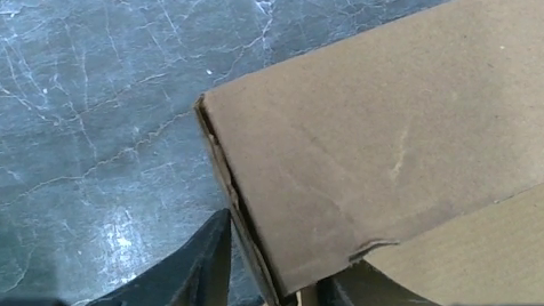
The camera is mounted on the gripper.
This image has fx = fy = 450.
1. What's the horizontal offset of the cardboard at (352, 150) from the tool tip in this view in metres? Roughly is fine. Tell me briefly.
Close to 0.02 metres to the right.
